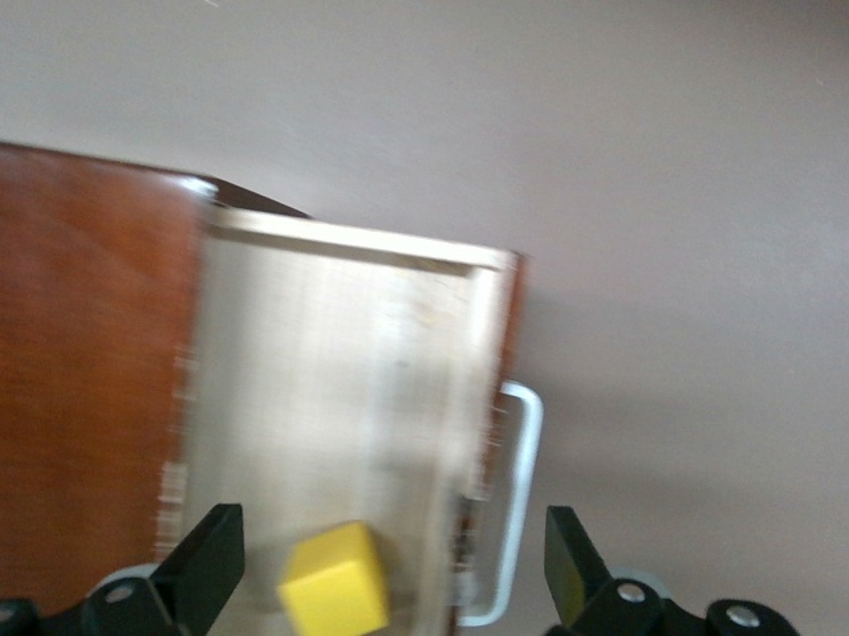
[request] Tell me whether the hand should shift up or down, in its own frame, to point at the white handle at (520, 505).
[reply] Down.
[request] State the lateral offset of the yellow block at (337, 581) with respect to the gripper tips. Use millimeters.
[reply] 45 millimeters left.
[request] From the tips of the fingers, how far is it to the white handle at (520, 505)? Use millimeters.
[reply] About 188 millimeters.
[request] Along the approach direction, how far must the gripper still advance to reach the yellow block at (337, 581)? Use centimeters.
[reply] About 13.9 centimeters.
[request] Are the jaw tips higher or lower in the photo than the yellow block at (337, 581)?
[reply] Higher.
